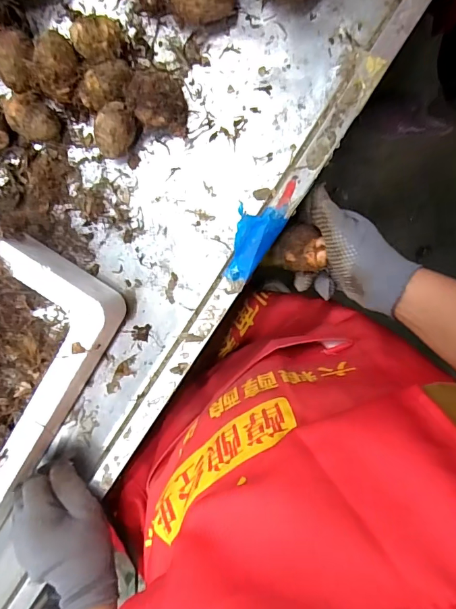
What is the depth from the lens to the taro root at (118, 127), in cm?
37.0
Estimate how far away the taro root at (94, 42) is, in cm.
36.3
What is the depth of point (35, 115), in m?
0.361
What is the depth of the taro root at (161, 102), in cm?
35.9
